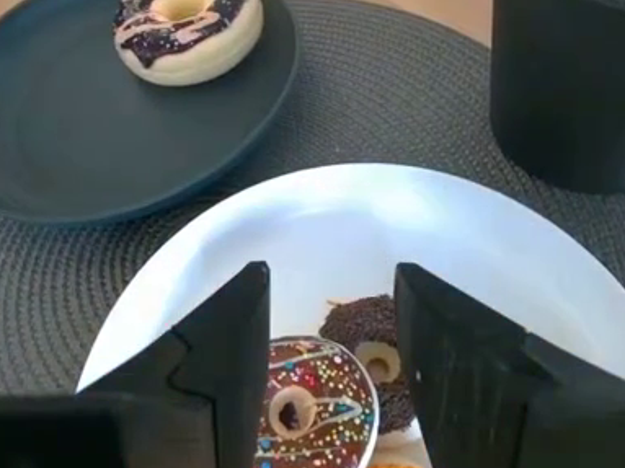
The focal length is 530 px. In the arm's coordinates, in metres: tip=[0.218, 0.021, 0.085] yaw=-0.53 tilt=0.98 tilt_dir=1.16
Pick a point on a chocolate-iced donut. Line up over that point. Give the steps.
Chocolate-iced donut: at (188, 20)
Where the gripper would land: (361, 369)
Error right in the picture ≈ -0.078 m
Error up in the picture ≈ 0.189 m
Picture right, in the arm's axes = (cos(yaw), sin(yaw)) = (cos(-0.53), sin(-0.53)) = (0.863, -0.506)
Picture up, in the arm's axes = (-sin(yaw), cos(yaw)) = (0.506, 0.863)
Move = error right × picture right + error up × picture up = -0.078 × (0.863, -0.506) + 0.189 × (0.506, 0.863) = (0.028, 0.203) m
Target = tip + move = (0.218, 0.021) + (0.028, 0.203) = (0.246, 0.224) m
Length of the move = √(0.028² + 0.203²) = 0.205 m
Already lined up (within 0.02 m)? 0.205 ≥ 0.02, so no
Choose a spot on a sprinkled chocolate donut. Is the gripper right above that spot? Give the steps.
Sprinkled chocolate donut: at (302, 415)
Where the gripper would land: (361, 369)
Error right in the picture ≈ -0.018 m
Error up in the picture ≈ -0.011 m
Picture right, in the arm's axes = (cos(yaw), sin(yaw)) = (cos(-0.53), sin(-0.53)) = (0.863, -0.506)
Picture up, in the arm's axes = (-sin(yaw), cos(yaw)) = (0.506, 0.863)
Move = error right × picture right + error up × picture up = -0.018 × (0.863, -0.506) + (-0.011) × (0.506, 0.863) = (-0.021, 0.000) m
Target = tip + move = (0.218, 0.021) + (-0.021, 0.000) = (0.197, 0.021) m
Length of the move = √((-0.021)² + 0.000²) = 0.021 m
Lined up (within 0.02 m)? 0.021 ≥ 0.02, so no
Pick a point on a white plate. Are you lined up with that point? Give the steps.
White plate: at (488, 256)
Where the gripper would land: (361, 369)
Error right in the picture ≈ 0.051 m
Error up in the picture ≈ 0.055 m
Picture right, in the arm's axes = (cos(yaw), sin(yaw)) = (cos(-0.53), sin(-0.53)) = (0.863, -0.506)
Picture up, in the arm's axes = (-sin(yaw), cos(yaw)) = (0.506, 0.863)
Move = error right × picture right + error up × picture up = 0.051 × (0.863, -0.506) + 0.055 × (0.506, 0.863) = (0.072, 0.022) m
Target = tip + move = (0.218, 0.021) + (0.072, 0.022) = (0.290, 0.043) m
Length of the move = √(0.072² + 0.022²) = 0.075 m
Lined up (within 0.02 m)? 0.075 ≥ 0.02, so no
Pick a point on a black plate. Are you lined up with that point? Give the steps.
Black plate: at (31, 116)
Where the gripper would land: (361, 369)
Error right in the picture ≈ -0.176 m
Error up in the picture ≈ 0.160 m
Picture right, in the arm's axes = (cos(yaw), sin(yaw)) = (cos(-0.53), sin(-0.53)) = (0.863, -0.506)
Picture up, in the arm's axes = (-sin(yaw), cos(yaw)) = (0.506, 0.863)
Move = error right × picture right + error up × picture up = -0.176 × (0.863, -0.506) + 0.160 × (0.506, 0.863) = (-0.071, 0.227) m
Target = tip + move = (0.218, 0.021) + (-0.071, 0.227) = (0.147, 0.248) m
Length of the move = √((-0.071)² + 0.227²) = 0.238 m
Lined up (within 0.02 m)? 0.238 ≥ 0.02, so no
